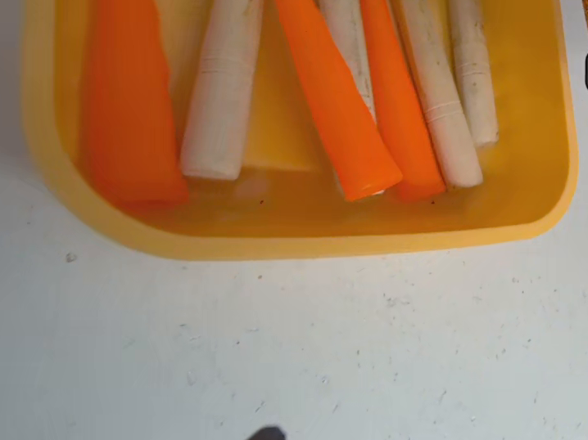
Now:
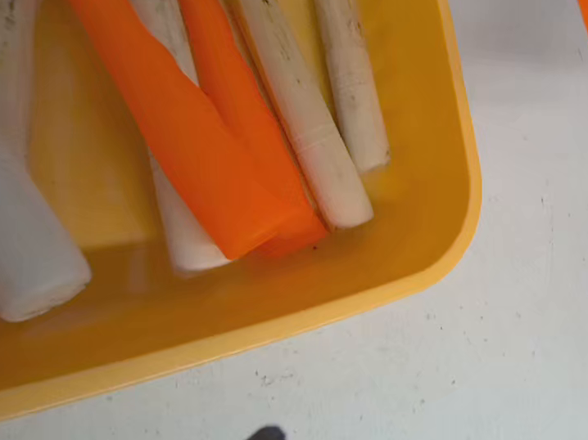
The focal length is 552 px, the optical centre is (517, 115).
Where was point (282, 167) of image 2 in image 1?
[420, 129]
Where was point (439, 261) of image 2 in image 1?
[543, 219]
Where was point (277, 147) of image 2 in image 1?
[417, 113]
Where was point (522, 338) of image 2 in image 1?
[586, 318]
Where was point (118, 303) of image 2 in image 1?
[298, 213]
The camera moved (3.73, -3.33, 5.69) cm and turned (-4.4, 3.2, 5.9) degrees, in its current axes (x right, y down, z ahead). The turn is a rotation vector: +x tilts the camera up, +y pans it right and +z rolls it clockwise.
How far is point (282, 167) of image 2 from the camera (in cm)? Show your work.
In image 1: (420, 129)
Lens distortion: small
With the camera's turn undone = (420, 129) rotated by (4.4, -3.2, -5.9) degrees = (388, 98)
Shift in x = 388 − 282 = 106 px
Pixels from centre = 388 − 517 = -129 px
Depth = (focal length × move right − pixels from centre × move ahead) ÷ shift = (552 × 3.73 − (-129) × 5.69) ÷ 106 = (2058.96 − (-734.01)) ÷ 106 = 2792.97 ÷ 106 = 26.3 cm
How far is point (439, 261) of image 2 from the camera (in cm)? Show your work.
In image 1: (543, 219)
Lens distortion: small, but non-square pixels can throw off triangulation
Estimated depth ≈ 25.4 cm
